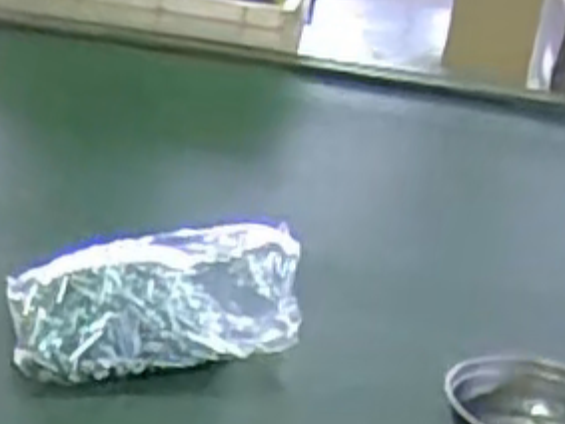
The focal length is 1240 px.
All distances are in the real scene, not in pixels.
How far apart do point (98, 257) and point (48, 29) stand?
3.533 ft

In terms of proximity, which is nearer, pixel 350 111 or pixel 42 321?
pixel 42 321

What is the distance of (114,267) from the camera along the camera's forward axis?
3.678 feet

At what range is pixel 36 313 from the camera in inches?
42.66

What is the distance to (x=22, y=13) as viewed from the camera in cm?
210.5

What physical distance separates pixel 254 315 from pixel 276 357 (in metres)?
0.05

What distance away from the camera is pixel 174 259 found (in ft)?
3.76

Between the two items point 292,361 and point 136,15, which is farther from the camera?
point 136,15

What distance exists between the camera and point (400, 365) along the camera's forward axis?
1.20 meters

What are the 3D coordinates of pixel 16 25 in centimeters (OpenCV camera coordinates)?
(-45.1, -31.8, 209.7)

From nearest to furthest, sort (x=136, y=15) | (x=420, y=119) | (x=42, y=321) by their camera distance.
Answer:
(x=42, y=321), (x=420, y=119), (x=136, y=15)

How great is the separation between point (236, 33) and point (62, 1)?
1.057 ft

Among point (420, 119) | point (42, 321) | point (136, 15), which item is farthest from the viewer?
point (136, 15)

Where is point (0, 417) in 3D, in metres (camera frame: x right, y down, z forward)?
(-0.252, 0.184, 1.089)

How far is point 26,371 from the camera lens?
106.0cm

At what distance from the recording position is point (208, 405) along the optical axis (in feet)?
3.66

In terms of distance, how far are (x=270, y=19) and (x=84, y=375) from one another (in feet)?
4.30

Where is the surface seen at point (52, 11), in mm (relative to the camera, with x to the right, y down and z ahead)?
(-401, -351, 2165)

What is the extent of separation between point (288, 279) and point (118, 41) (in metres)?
1.05

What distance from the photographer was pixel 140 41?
7.083 ft

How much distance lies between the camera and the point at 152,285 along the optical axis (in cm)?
112.4

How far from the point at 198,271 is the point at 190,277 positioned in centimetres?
1.1

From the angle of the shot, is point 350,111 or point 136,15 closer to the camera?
point 350,111
